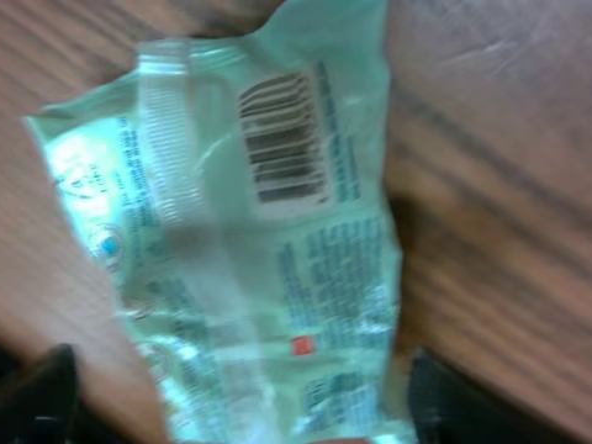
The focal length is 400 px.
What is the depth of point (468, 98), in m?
0.09
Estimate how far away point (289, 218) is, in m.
0.09
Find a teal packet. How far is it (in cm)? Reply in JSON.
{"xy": [215, 154], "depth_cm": 8.2}
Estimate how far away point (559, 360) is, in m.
0.12
